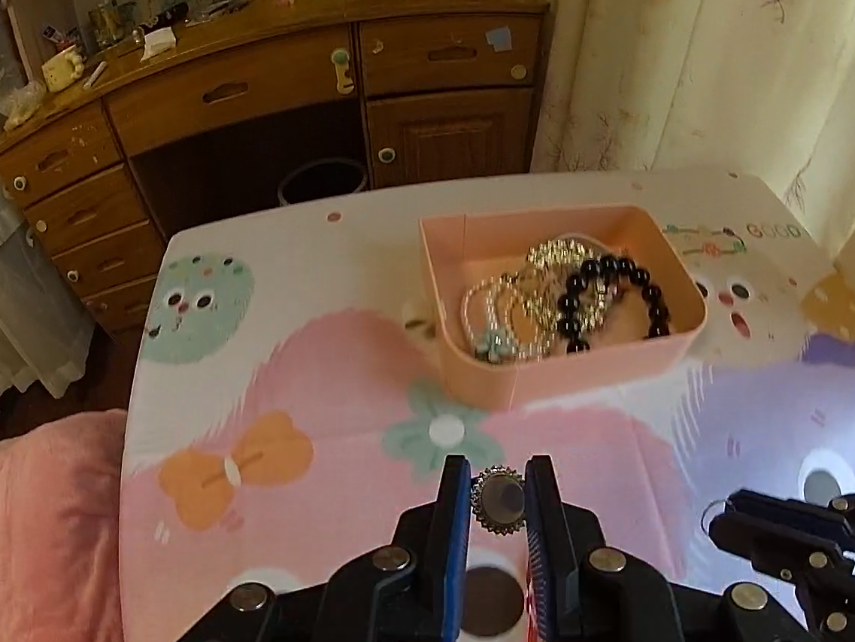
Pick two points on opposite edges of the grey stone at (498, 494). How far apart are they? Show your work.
True size ≈ 2.0 cm
Edges: (498, 465), (498, 535)
Apparent size = 535 − 465 = 70 px
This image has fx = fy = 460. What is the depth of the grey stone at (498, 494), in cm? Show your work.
Distance from the camera = focal length × true size ÷ apparent size = 460 × 2.0 ÷ 70 = 13.1 cm
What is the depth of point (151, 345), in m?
0.296
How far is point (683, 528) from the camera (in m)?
0.248
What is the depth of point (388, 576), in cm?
7.3
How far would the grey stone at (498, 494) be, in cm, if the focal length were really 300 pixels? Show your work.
Distance from the camera = focal length × true size ÷ apparent size = 300 × 2.0 ÷ 70 = 8.6 cm
